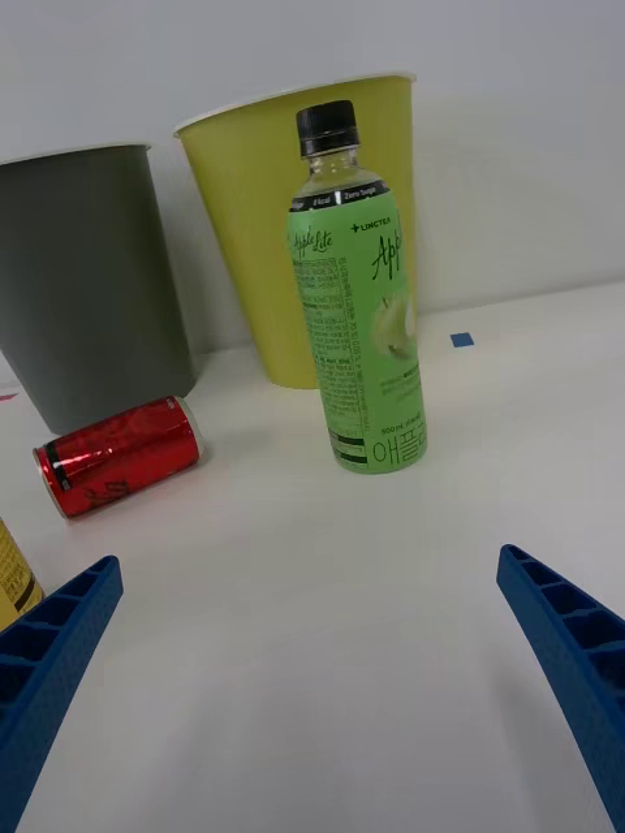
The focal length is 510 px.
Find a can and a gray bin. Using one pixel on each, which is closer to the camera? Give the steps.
Can: at (107, 461), depth ≈ 34.0 cm
Gray bin: at (90, 305), depth ≈ 42.7 cm
Depths: 34.0 < 42.7
Closer: can
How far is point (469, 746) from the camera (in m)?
0.170
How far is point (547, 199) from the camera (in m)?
0.538
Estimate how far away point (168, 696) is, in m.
0.209
